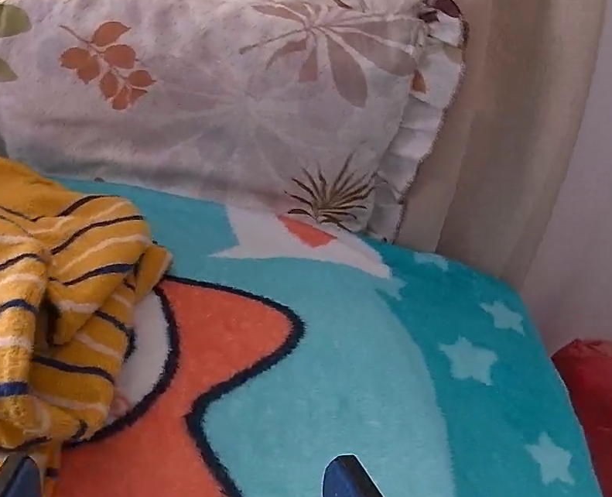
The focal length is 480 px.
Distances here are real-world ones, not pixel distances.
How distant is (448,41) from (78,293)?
0.361 m

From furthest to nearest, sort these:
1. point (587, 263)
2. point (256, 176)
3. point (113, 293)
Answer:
point (587, 263) > point (256, 176) > point (113, 293)

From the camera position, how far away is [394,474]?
0.252 meters

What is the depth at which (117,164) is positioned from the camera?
1.354 feet

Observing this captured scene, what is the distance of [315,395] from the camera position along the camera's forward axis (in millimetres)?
285

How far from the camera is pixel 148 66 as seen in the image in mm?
359

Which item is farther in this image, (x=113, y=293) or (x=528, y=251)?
(x=528, y=251)

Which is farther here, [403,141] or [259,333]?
[403,141]

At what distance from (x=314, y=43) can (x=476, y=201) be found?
0.800ft

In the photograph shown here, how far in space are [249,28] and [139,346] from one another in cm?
26.9

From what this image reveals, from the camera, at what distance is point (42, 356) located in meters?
0.198

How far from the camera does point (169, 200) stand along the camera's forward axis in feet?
1.392

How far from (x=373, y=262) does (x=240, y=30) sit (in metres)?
0.237

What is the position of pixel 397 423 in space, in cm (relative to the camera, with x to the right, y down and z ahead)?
(6.2, 10.7, 28.8)

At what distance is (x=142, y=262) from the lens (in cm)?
31.1

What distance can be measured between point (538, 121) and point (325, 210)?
26.2 centimetres

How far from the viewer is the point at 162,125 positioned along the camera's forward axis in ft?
1.291

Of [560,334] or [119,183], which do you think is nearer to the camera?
[119,183]

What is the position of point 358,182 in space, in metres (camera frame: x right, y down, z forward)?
(0.053, -0.065, 0.462)

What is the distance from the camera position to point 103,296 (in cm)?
23.6

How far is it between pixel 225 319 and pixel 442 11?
31.7 centimetres

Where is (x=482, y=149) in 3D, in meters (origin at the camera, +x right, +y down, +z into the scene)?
(0.189, -0.107, 0.471)

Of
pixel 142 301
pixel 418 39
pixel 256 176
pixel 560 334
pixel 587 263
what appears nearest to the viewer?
pixel 142 301
